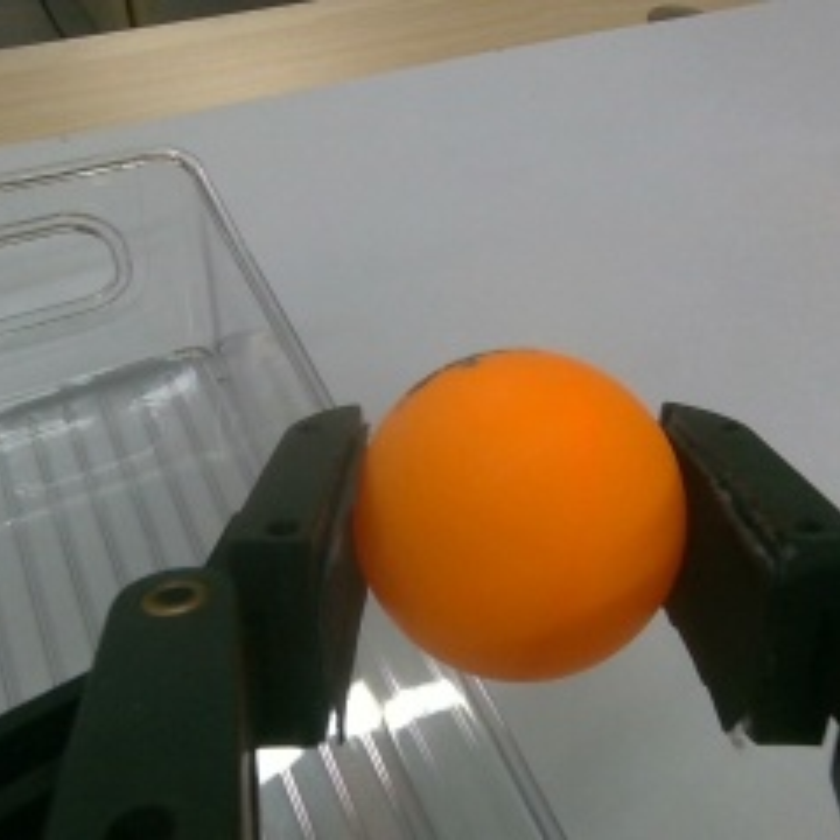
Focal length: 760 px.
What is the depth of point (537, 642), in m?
0.071
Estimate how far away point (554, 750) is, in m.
0.188
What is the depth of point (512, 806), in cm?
18.0
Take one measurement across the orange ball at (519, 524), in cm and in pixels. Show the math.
True span ≈ 3.2 cm
Edge pixels: (519, 351), (519, 677)
Span in pixels = 677 - 351 = 326 px
